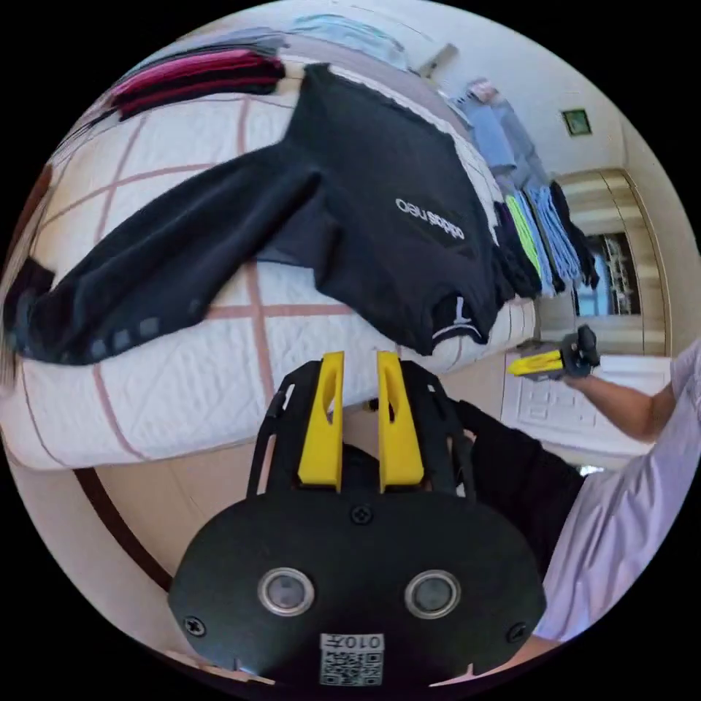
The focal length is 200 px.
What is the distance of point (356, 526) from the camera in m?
0.043
